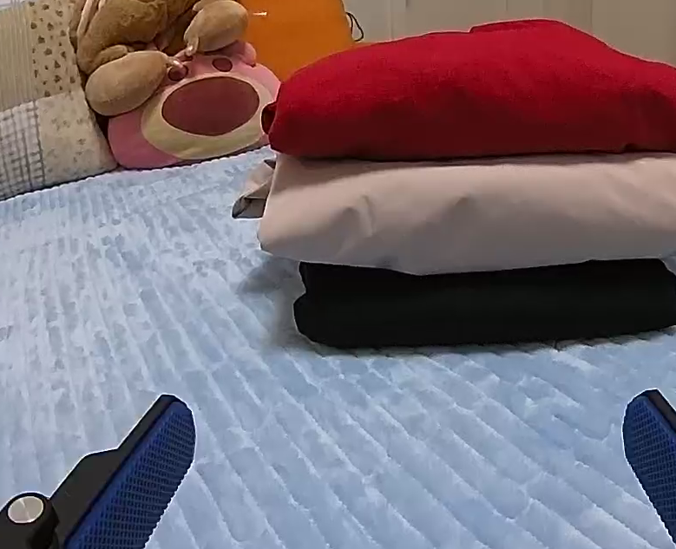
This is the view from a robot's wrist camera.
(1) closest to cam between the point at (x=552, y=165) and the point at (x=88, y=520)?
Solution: The point at (x=88, y=520)
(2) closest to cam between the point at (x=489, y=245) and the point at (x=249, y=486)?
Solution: The point at (x=249, y=486)
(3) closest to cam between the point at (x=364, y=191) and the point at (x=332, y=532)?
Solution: The point at (x=332, y=532)
